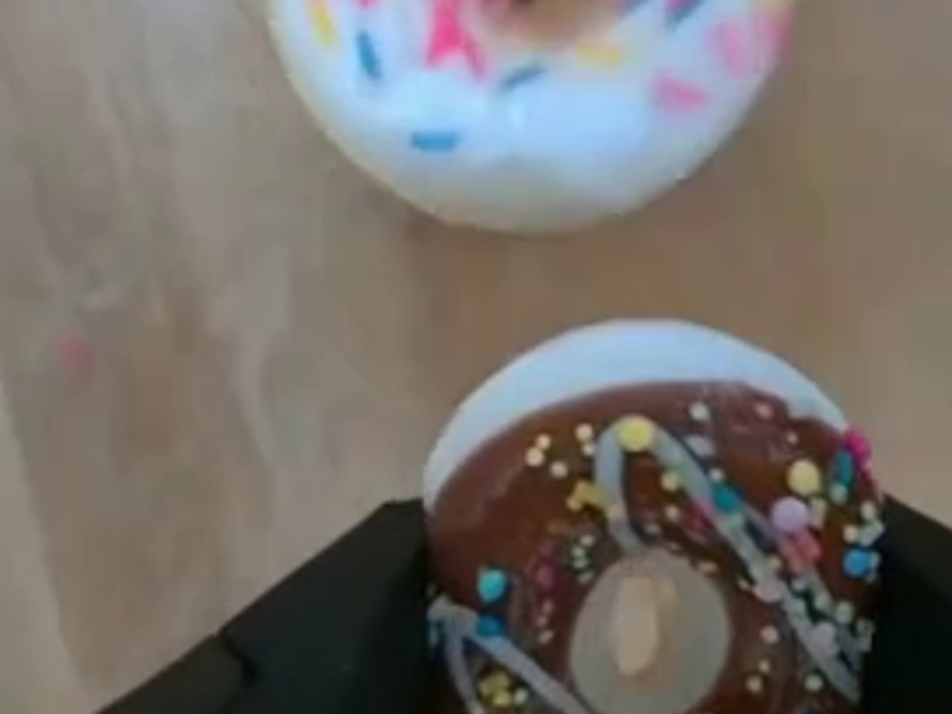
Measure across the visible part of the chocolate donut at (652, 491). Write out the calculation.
True size ≈ 3.3 cm
Opposite edges: (432, 609), (862, 609)
Size in pixels = 862 − 432 = 430 px
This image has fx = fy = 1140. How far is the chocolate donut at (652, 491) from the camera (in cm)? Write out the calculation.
Depth = focal length × true size / size in pixels = 1140 × 3.3 / 430 = 8.7 cm
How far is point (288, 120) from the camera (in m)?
0.12
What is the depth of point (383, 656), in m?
0.08
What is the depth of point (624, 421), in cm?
8.4
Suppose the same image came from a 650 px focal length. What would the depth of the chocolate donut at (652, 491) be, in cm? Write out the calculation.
Depth = focal length × true size / size in pixels = 650 × 3.3 / 430 = 5.0 cm
